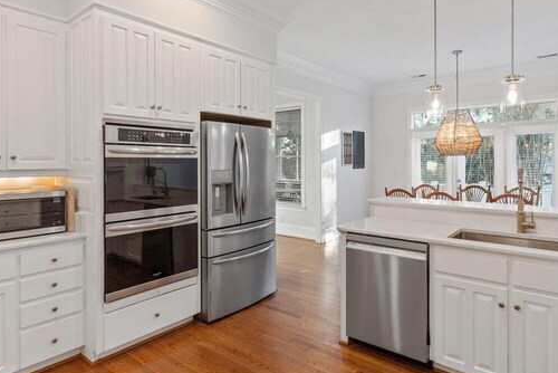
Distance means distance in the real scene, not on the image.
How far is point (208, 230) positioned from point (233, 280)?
561mm

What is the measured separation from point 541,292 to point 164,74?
294cm

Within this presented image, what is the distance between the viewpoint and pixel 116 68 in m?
2.63

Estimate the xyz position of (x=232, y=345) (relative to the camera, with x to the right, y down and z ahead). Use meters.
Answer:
(-0.35, 1.22, 2.88)

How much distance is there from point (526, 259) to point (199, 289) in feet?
8.19

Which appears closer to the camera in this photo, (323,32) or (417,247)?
(417,247)

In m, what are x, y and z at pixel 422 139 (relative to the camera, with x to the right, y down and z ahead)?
(2.80, -0.93, 6.88)

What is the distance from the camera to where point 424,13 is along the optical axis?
3727mm

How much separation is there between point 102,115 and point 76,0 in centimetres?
90

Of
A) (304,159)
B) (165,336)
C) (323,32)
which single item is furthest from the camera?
(304,159)

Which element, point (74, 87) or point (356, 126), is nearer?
point (74, 87)

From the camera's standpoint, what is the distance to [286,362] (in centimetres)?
262

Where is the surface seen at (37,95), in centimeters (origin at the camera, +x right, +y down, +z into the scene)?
(-172, -65, 271)

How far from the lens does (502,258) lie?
2.07m

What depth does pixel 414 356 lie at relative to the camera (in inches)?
95.7

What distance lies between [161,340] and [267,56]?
278 cm

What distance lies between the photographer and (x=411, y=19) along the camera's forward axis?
3896 millimetres

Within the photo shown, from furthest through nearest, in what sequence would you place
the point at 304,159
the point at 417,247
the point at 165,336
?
the point at 304,159 → the point at 165,336 → the point at 417,247

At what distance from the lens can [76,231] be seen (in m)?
2.77

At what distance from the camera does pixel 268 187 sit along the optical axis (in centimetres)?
369

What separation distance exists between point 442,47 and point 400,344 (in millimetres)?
4018

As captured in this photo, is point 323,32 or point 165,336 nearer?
point 165,336

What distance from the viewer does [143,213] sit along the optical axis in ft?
9.26
